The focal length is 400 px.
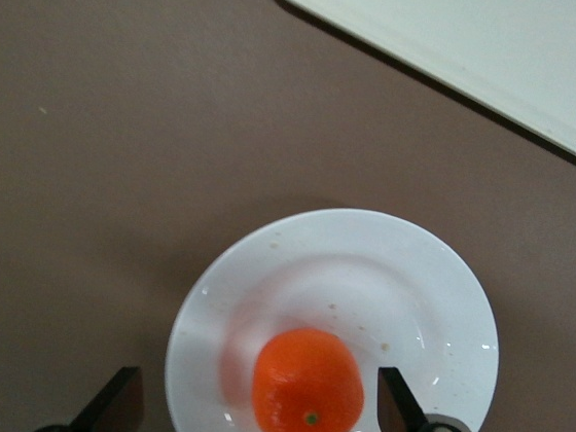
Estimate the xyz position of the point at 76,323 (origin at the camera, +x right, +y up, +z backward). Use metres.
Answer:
(-0.150, -0.076, -0.278)

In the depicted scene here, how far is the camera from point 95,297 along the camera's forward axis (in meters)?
0.28

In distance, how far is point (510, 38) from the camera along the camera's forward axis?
0.28 meters

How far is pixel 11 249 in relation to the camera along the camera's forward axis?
0.27 metres

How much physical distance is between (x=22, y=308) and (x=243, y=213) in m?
0.17

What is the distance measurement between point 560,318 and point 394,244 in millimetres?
171

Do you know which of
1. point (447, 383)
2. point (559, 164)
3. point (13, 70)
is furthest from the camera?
point (559, 164)

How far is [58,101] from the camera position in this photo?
0.845 feet

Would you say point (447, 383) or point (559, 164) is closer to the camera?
point (447, 383)

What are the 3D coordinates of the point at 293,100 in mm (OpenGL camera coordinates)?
(4, 79, -273)

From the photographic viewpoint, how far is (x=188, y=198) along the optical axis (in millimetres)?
274

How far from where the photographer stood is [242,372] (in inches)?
10.96

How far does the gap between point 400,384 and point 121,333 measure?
219 millimetres

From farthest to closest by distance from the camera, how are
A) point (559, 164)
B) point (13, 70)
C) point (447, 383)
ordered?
point (559, 164) > point (447, 383) > point (13, 70)

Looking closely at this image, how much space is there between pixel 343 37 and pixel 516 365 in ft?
0.94

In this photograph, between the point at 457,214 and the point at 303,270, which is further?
the point at 457,214

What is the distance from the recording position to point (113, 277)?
27.6cm

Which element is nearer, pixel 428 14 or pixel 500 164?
pixel 428 14

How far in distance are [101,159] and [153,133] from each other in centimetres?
3.9

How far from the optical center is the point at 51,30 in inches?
9.91

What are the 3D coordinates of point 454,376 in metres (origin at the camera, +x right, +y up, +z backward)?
(0.116, -0.113, -0.275)

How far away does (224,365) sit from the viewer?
0.895 ft

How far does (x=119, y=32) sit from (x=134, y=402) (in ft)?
0.73
